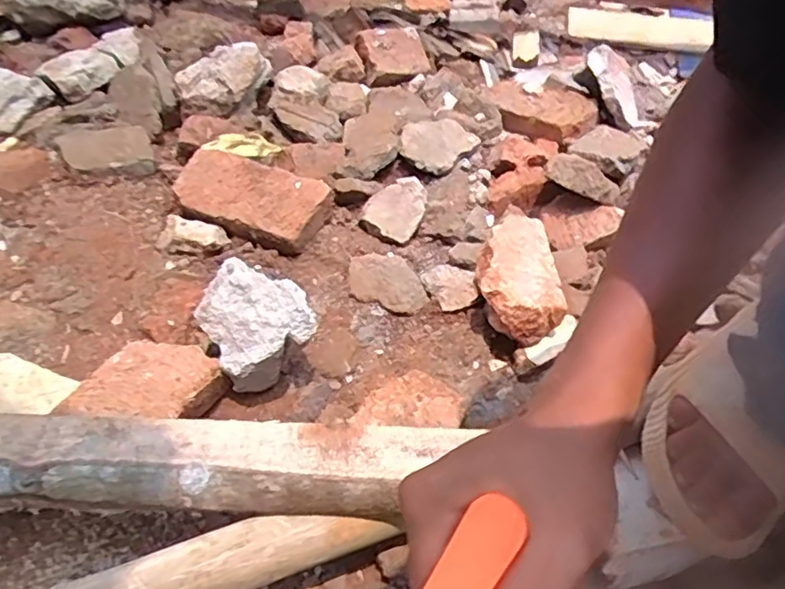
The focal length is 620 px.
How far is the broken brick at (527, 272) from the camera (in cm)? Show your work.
Opposite edges: (501, 219), (537, 342)
Actual size: about 13.0 cm
Apparent size = sqrt((537 - 501)^2 + (342 - 219)^2) = 128 px
Depth = focal length * actual size / apparent size = 620 * 13.0 / 128 = 63.0 cm
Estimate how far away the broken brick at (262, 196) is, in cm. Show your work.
Opposite edges: (175, 180), (323, 224)
Actual size: about 17.1 cm
Apparent size = sqrt((323 - 175)^2 + (224 - 180)^2) = 154 px
Depth = focal length * actual size / apparent size = 620 * 17.1 / 154 = 68.8 cm
